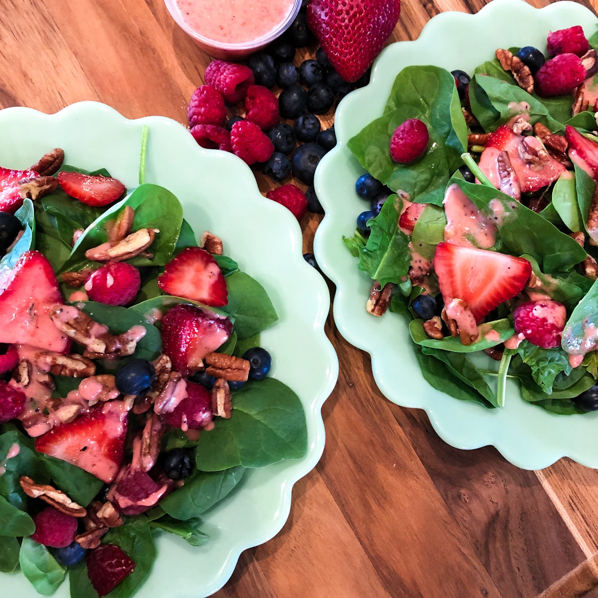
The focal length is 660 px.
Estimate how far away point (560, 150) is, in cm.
29.6
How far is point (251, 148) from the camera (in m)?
0.302
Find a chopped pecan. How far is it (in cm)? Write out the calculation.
Position in the image: (51, 497)
Opposite edges: (18, 480), (86, 514)
Size in the image = sqrt((86 - 18)^2 + (514 - 480)^2) = 76 px
Actual size ≈ 3.0 cm
Distance from the camera = focal length * actual size / size in the image = 660 * 3.0 / 76 = 26.1 cm
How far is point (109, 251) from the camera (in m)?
0.265
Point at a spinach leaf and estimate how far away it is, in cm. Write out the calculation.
Position in the image: (442, 130)
Opposite edges: (402, 190), (435, 67)
Size in the image = sqrt((435 - 402)^2 + (190 - 67)^2) = 127 px
Actual size ≈ 5.8 cm
Distance from the camera = focal length * actual size / size in the image = 660 * 5.8 / 127 = 30.1 cm
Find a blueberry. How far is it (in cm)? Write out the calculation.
Position in the image: (306, 161)
Opposite edges: (299, 180), (313, 143)
Size in the image = sqrt((313 - 299)^2 + (180 - 143)^2) = 40 px
Actual size ≈ 1.8 cm
Distance from the camera = focal length * actual size / size in the image = 660 * 1.8 / 40 = 29.7 cm
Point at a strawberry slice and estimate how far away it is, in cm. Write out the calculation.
Position in the image: (478, 276)
Opposite edges: (434, 268), (525, 284)
Size in the image = sqrt((525 - 434)^2 + (284 - 268)^2) = 92 px
Actual size ≈ 4.0 cm
Distance from the camera = focal length * actual size / size in the image = 660 * 4.0 / 92 = 28.7 cm
